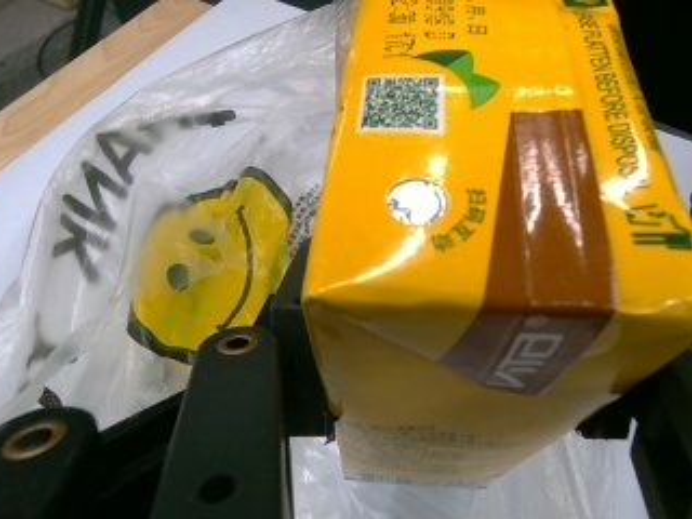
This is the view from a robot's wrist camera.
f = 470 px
Any idea how wide the QR code is, in cm? Roughly is fine.
1 centimeter
What depth does the camera see the yellow carton at, in cm? Roughly is fine.
5 centimeters
